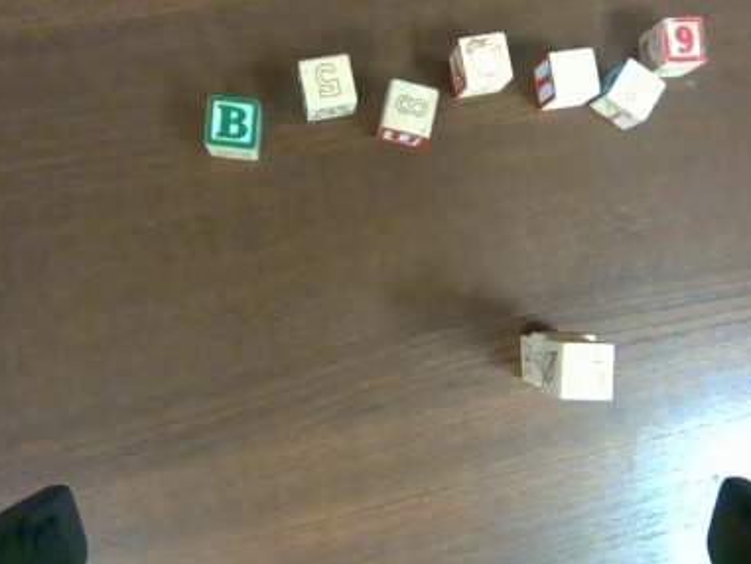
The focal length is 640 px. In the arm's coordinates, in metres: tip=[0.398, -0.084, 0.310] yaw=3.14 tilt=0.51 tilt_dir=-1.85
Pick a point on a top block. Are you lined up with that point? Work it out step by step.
Top block: pixel (481, 66)
Where the gripper would land: (324, 359)
Error right in the picture ≈ 0.095 m
Error up in the picture ≈ 0.184 m
Picture right, in the arm's axes = (cos(yaw), sin(yaw)) = (cos(3.14), sin(3.14)) = (-1.000, 0.002)
Picture up, in the arm's axes = (-sin(yaw), cos(yaw)) = (-0.002, -1.000)
Move = error right × picture right + error up × picture up = 0.095 × (-1.000, 0.002) + 0.184 × (-0.002, -1.000) = (-0.095, -0.184) m
New position = tip + move = (0.398, -0.084) + (-0.095, -0.184) = (0.303, -0.268) m
Distance to move = √((-0.095)² + (-0.184)²) = 0.207 m
Lined up (within 0.02 m)? 0.207 ≥ 0.02, so no
